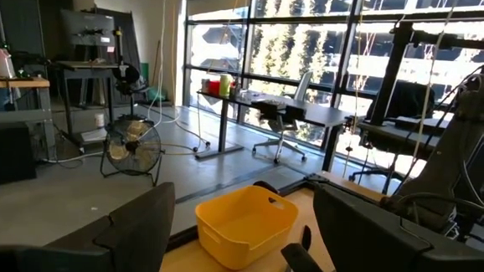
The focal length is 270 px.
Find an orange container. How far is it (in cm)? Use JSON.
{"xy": [244, 223], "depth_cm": 65.0}
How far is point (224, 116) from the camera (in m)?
3.161
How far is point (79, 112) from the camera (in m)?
3.363
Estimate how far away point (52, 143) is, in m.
2.685
